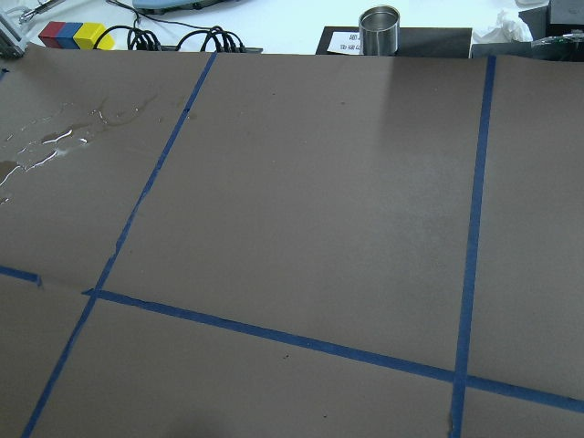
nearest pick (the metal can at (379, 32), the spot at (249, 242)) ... the spot at (249, 242)
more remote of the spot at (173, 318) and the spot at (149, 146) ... the spot at (149, 146)
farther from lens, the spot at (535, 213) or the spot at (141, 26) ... the spot at (141, 26)
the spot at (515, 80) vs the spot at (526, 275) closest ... the spot at (526, 275)
